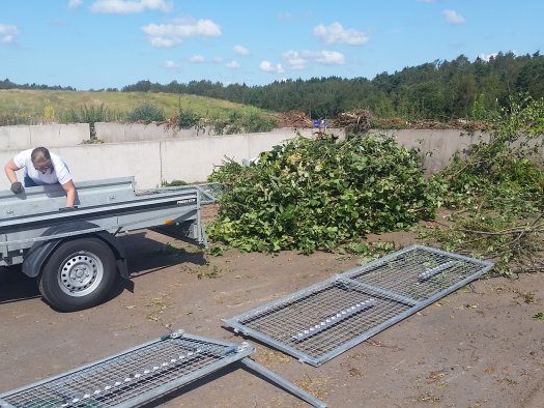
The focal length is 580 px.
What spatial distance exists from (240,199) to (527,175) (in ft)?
22.4

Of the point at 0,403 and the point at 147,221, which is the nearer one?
the point at 0,403

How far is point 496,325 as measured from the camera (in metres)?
5.96

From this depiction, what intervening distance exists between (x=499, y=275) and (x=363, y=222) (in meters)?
2.51

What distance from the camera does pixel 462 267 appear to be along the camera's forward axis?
304 inches

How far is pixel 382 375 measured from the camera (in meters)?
4.93

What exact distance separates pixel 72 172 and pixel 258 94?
155 feet

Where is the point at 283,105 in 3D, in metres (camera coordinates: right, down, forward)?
(0.88, -7.78, 45.52)

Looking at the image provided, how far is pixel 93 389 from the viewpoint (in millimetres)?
4511

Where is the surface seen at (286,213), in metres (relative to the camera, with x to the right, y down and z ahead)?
(0.22, 0.15, 8.80)

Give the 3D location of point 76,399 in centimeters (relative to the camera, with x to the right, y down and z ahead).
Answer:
(-148, 148, 432)

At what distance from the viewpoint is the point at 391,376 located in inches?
194

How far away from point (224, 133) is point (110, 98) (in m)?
40.0

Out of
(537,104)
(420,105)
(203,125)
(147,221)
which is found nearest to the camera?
(147,221)

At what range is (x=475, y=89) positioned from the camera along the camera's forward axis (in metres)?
22.9

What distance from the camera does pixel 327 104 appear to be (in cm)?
3285

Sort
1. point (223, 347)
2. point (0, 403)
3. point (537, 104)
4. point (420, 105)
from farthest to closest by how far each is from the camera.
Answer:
point (420, 105) > point (537, 104) > point (223, 347) > point (0, 403)

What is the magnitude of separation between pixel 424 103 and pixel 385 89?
17.8 meters

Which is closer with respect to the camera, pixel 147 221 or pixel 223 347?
pixel 223 347

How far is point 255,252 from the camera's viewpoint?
348 inches

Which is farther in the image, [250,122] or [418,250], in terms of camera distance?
[250,122]

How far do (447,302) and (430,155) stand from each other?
24.7 ft

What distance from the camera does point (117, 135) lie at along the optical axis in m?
25.3
